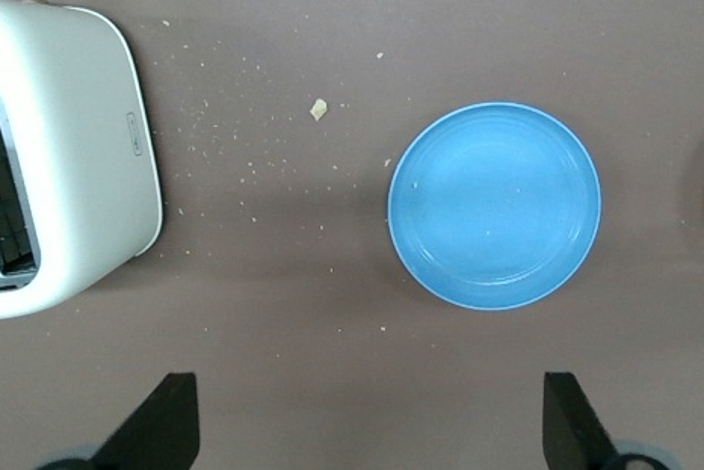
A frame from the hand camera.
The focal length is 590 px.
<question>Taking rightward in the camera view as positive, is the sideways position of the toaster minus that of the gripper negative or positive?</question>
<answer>negative</answer>
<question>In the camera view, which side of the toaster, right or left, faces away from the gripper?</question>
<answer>left</answer>
